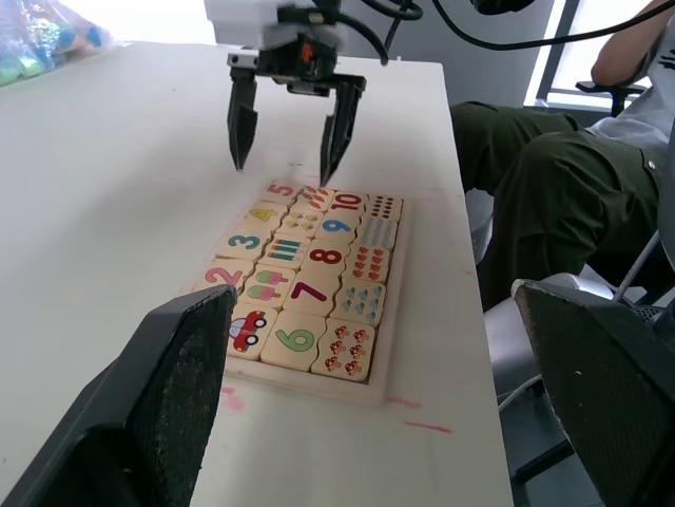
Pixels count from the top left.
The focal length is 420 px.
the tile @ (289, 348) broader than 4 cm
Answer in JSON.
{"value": false}
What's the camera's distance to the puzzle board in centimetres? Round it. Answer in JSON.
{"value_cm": 28}
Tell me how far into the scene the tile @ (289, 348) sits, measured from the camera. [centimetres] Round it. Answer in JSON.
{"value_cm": 22}
